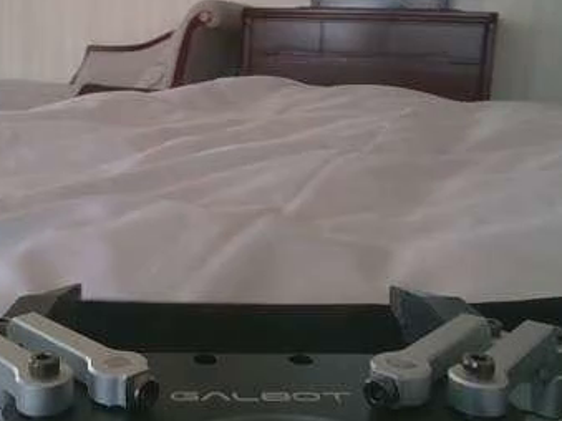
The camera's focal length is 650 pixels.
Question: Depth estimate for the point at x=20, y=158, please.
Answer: It's 584 mm away.

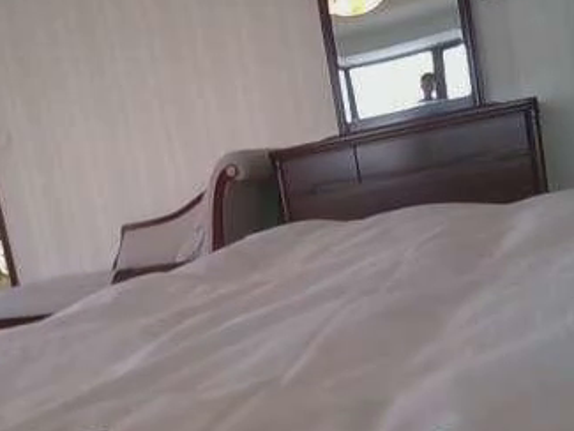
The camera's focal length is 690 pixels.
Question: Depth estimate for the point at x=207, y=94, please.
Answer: It's 3862 mm away.

